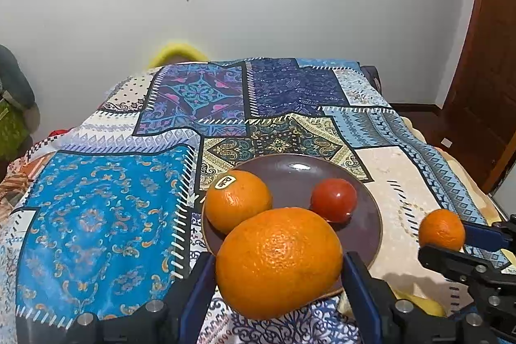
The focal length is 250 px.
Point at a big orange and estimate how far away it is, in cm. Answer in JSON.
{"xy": [278, 259], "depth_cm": 9.7}
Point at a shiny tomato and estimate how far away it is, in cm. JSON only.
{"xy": [333, 200], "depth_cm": 25.4}
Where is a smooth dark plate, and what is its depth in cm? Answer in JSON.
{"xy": [290, 177], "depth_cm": 32.0}
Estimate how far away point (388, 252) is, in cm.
26.1
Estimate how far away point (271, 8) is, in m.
1.05
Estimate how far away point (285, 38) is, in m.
1.20
